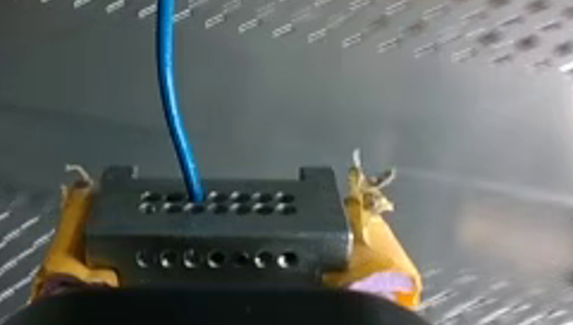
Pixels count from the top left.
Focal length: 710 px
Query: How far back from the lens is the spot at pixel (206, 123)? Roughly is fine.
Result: 42 centimeters or so.
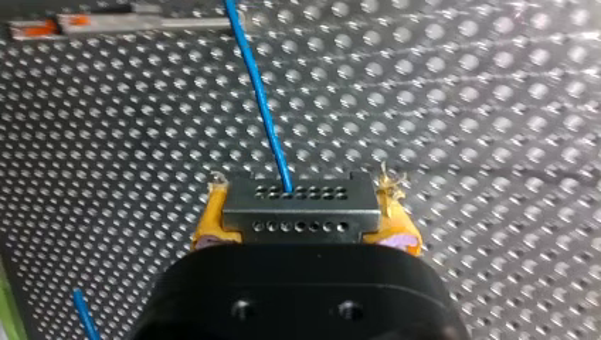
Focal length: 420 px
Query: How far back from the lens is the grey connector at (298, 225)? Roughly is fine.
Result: 12 centimeters or so.
